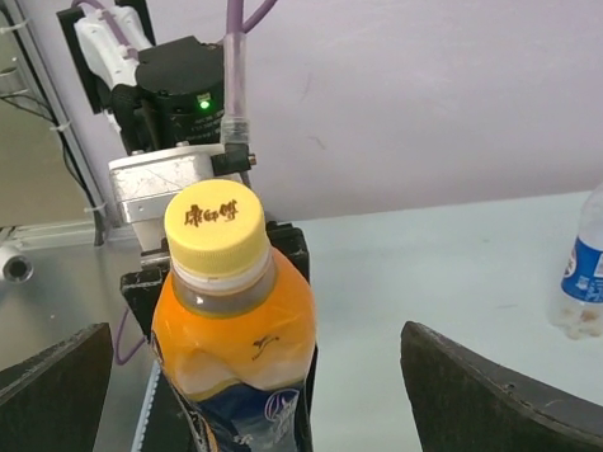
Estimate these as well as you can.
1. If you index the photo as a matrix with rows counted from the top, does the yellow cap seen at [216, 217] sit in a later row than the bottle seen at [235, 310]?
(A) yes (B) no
B
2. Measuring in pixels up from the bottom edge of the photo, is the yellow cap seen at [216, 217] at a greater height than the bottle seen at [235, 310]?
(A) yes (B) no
A
